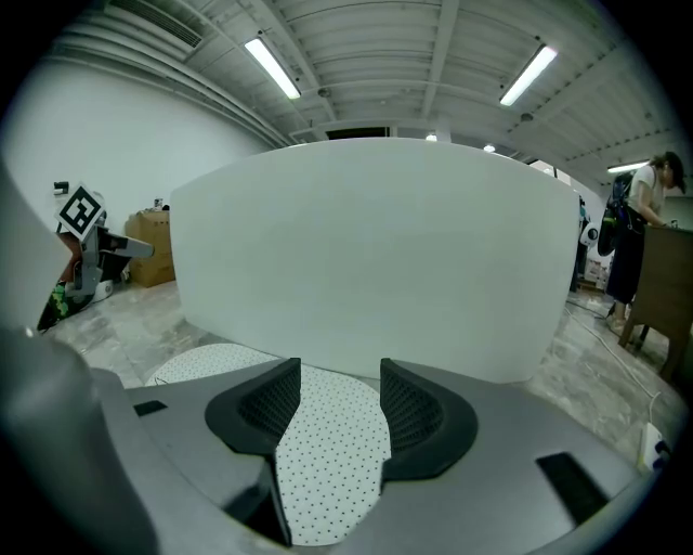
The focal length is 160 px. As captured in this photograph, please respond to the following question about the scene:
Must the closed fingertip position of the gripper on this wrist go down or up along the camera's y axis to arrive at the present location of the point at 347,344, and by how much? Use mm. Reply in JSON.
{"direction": "down", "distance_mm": 96}

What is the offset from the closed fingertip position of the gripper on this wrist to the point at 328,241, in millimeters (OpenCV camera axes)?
(-26, -124, 207)

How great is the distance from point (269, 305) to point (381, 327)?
0.878 ft

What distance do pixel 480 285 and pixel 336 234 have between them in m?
0.299

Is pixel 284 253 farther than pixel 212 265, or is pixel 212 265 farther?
pixel 212 265

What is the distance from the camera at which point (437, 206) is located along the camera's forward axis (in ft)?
0.845

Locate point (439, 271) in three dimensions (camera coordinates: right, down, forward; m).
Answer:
(0.173, -0.011, 0.281)

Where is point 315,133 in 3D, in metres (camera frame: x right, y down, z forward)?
(-0.606, -2.889, 2.651)

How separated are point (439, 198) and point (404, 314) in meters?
0.228

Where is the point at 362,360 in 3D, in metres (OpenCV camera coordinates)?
(0.038, 0.191, 0.355)

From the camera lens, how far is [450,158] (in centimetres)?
23.2

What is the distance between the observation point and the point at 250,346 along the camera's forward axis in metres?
0.424

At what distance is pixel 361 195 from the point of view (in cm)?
28.3

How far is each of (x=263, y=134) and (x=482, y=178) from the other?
3.852m

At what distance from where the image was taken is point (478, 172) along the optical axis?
0.740ft

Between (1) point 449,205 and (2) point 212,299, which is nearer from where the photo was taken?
(1) point 449,205

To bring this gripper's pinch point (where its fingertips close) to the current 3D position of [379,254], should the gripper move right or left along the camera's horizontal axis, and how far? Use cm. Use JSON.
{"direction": "right", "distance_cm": 6.9}

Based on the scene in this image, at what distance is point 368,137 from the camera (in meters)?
2.780

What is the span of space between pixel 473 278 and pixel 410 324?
0.154 meters

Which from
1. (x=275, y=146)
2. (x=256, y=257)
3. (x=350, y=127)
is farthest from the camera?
(x=275, y=146)

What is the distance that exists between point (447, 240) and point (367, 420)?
1.233 feet

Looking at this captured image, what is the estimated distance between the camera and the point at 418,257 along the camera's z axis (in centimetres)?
28.4

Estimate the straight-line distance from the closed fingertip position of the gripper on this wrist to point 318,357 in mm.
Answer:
313

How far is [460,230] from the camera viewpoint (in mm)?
257

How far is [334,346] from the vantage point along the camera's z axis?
1.186 ft

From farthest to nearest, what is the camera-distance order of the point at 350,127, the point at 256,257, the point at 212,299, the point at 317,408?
the point at 350,127 > the point at 212,299 > the point at 256,257 > the point at 317,408

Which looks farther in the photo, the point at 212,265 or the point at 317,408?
the point at 212,265
